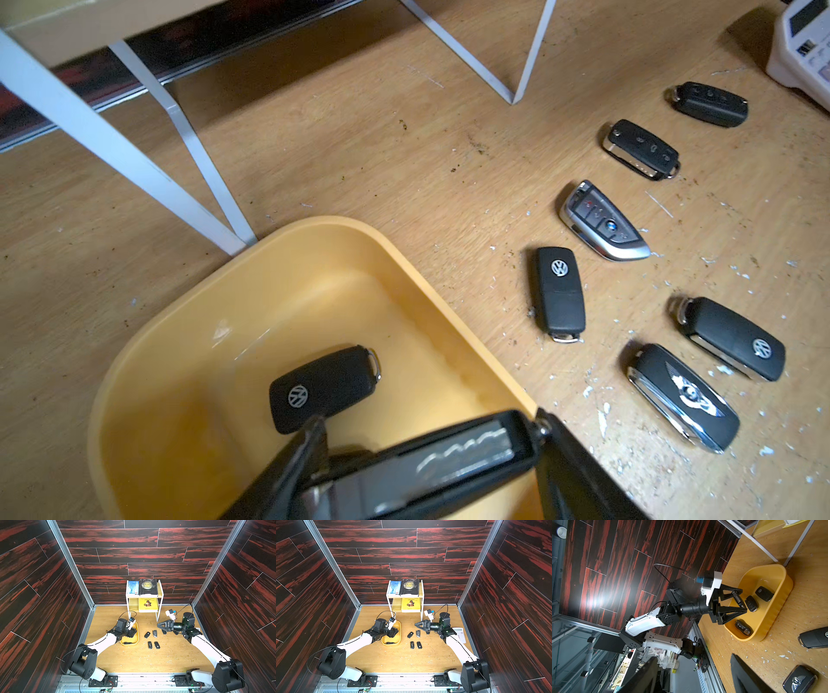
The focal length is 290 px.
Operator: Distance of the yellow storage box at (315, 221) from the gripper fingertips? A rough figure will do. Say it as you would aloud.
Robot: Thirteen centimetres.
